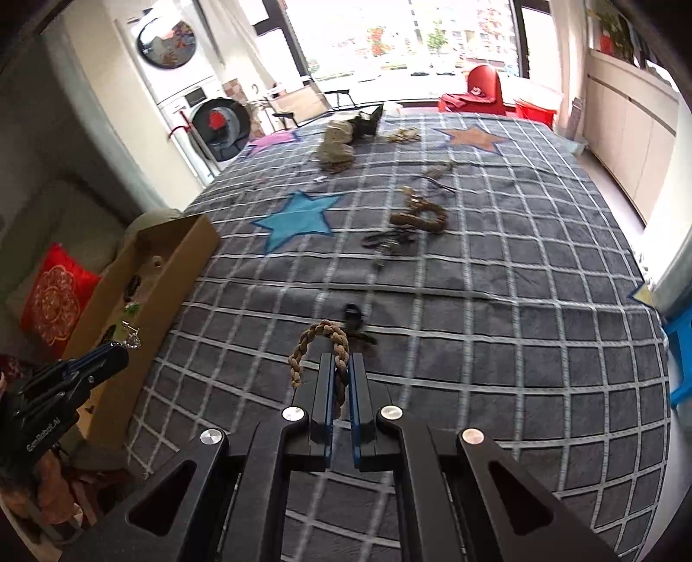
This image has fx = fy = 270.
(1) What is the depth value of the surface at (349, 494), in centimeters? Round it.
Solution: The camera is 14 centimeters from the surface at (349, 494).
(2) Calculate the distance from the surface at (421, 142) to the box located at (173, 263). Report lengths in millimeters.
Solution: 420 millimeters or so.
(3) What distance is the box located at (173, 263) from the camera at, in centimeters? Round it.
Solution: Looks like 28 centimeters.
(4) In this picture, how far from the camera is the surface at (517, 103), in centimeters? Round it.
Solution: The depth is 109 centimeters.
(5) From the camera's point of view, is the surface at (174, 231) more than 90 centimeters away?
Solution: no
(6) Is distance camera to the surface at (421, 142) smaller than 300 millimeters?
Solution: no
